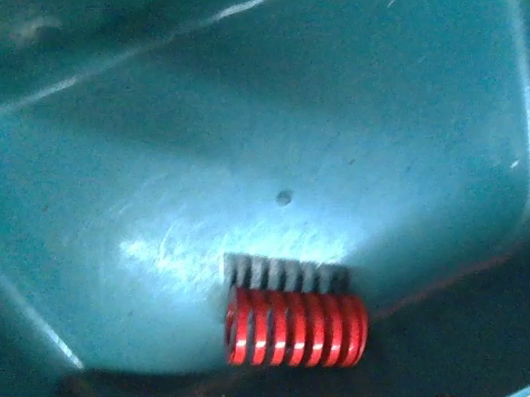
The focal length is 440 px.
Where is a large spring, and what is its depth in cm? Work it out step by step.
Position in the image: (274, 328)
Endpoints: (294, 366), (298, 293)
Size in pixels = √((298 − 294)² + (366 − 293)²) = 73 px
Physical size ≈ 2.8 cm
Distance = focal length × physical size / size in pixels = 440 × 2.8 / 73 = 16.9 cm
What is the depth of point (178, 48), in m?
0.14
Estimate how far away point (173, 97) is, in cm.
14.4
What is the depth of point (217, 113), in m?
0.15
